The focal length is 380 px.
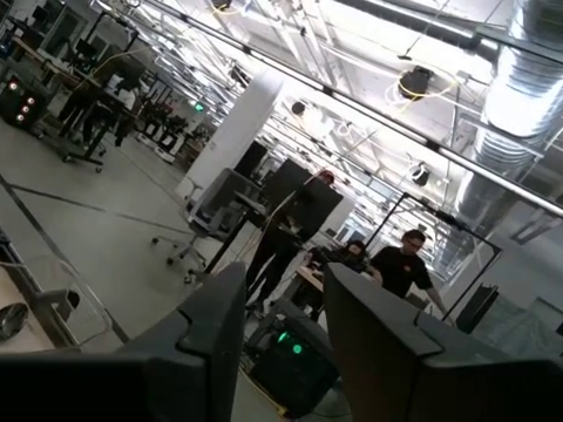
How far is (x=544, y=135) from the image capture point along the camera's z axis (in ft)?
10.98

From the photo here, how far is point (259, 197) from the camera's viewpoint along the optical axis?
3508 mm

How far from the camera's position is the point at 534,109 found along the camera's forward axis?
9.584ft

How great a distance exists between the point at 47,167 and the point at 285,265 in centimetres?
283.3

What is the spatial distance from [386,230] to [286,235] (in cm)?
194.0

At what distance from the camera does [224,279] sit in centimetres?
9.1

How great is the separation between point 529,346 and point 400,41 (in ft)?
12.70

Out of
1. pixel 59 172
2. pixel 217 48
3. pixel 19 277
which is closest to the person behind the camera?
pixel 19 277

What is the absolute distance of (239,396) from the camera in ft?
8.36

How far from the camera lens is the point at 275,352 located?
9.494 ft

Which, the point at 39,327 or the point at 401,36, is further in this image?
the point at 401,36

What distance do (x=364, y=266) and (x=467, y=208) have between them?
2621mm

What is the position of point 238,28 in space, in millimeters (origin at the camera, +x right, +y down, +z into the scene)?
(-623, -2616, 5453)

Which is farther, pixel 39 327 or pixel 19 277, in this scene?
pixel 19 277

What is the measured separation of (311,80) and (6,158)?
131.66 inches

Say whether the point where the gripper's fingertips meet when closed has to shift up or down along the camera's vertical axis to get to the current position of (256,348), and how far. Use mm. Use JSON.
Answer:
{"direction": "down", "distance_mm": 1087}

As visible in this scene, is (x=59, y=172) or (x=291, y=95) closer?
(x=59, y=172)

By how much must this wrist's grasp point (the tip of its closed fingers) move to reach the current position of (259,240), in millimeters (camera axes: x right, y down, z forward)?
(-210, 258, 3439)

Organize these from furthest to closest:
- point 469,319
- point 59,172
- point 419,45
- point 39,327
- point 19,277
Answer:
point 469,319
point 59,172
point 419,45
point 19,277
point 39,327

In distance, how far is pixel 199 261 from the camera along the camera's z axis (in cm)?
411.1

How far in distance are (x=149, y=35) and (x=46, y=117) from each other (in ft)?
6.08

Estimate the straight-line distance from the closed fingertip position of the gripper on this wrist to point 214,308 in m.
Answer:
0.04

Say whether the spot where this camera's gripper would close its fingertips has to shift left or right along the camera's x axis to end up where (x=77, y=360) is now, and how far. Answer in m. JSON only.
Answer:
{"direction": "left", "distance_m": 0.020}

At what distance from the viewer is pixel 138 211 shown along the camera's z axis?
15.431 feet

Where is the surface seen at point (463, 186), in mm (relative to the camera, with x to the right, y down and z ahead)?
(2360, -312, 5185)

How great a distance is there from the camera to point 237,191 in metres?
3.49

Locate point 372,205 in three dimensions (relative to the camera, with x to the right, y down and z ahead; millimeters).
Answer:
(1195, -69, 5216)
